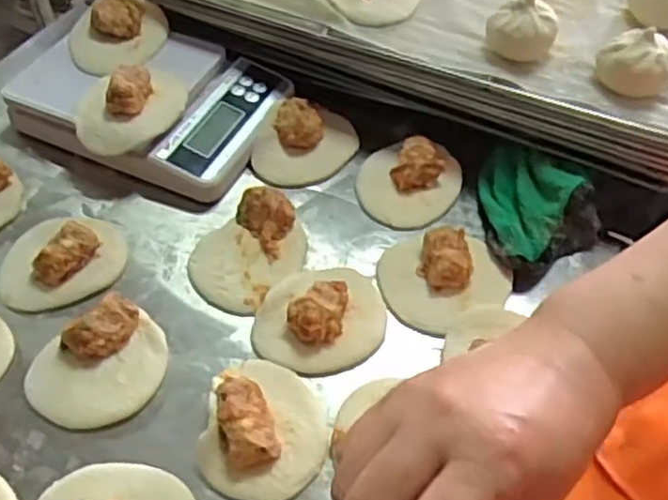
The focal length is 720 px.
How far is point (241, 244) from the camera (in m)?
0.534
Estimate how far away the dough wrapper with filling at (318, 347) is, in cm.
51.0
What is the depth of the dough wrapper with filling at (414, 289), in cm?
54.0
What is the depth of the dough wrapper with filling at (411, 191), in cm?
60.3
